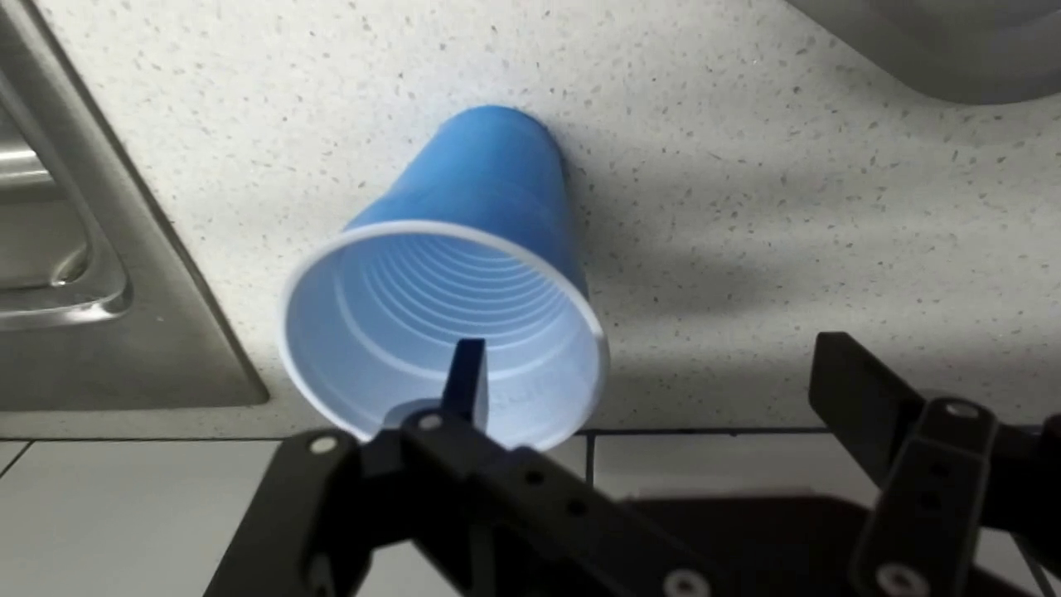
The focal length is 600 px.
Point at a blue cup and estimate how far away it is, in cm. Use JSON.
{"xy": [448, 268], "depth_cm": 23.7}
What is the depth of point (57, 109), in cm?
26.4
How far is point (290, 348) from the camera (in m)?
0.174
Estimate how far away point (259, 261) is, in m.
0.309
